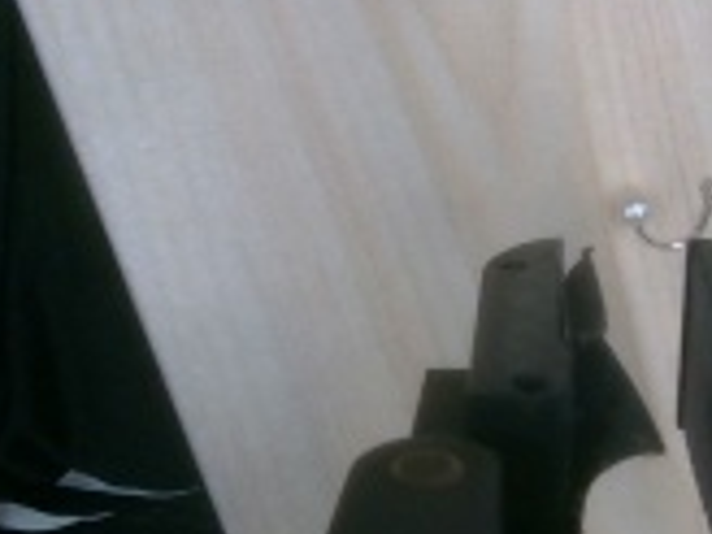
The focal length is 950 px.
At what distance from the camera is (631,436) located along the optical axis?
141 millimetres

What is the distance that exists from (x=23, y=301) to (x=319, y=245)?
0.142 meters

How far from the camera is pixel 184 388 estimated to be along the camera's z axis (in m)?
0.155

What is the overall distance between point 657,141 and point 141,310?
82mm

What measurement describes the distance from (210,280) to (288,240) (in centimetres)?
1.4

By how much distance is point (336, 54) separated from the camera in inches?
5.35

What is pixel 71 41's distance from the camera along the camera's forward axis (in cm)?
14.3

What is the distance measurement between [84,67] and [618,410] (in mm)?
92

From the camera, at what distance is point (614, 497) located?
5.79 inches

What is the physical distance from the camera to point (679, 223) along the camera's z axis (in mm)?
133

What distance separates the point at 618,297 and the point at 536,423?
6.8 centimetres

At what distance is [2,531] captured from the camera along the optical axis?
0.380 meters

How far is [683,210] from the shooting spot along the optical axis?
13.2 centimetres

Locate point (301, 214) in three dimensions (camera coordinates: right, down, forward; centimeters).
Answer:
(-0.7, -0.8, 14.3)

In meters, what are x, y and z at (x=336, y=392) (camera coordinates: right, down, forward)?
(-0.002, 0.020, 0.150)

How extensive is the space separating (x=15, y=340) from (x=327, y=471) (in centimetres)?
13.8

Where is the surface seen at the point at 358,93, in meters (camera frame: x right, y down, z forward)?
(0.001, -0.025, 0.137)

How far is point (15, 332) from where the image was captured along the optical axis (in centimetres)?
26.3
